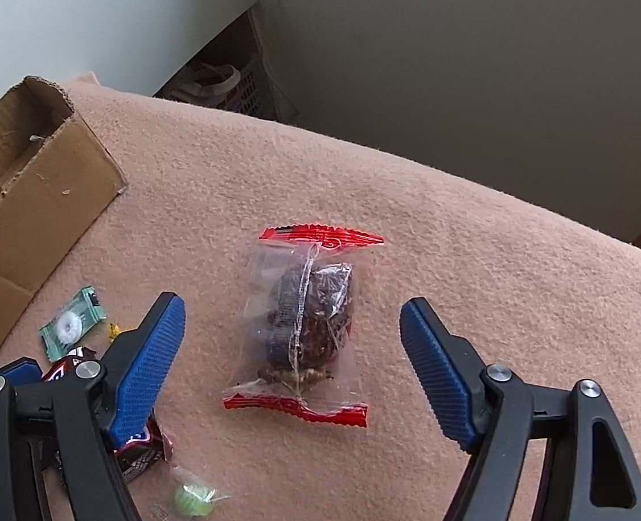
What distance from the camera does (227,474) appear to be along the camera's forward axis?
122 millimetres

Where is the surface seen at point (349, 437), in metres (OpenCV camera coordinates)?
(0.012, 0.070, 0.126)

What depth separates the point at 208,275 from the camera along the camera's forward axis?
16.1cm

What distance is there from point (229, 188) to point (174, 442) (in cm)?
13.2

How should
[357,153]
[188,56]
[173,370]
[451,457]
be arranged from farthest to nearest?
[188,56], [357,153], [173,370], [451,457]

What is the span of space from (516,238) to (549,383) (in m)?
0.070

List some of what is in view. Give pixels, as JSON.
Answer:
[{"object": "red-ended clear snack packet", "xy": [306, 327]}]

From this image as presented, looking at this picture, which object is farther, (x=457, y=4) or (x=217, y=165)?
(x=457, y=4)

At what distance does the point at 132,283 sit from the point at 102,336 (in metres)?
0.033

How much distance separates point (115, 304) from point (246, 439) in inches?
3.76

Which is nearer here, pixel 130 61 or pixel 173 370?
pixel 173 370

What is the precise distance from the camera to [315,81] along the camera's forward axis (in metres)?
0.681

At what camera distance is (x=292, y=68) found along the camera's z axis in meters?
0.677

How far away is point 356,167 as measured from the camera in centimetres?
17.7

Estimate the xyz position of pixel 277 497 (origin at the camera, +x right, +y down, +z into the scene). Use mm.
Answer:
(-14, 97, 117)

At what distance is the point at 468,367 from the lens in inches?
3.19

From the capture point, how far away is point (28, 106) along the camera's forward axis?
20.8cm

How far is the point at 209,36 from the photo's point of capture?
488 millimetres
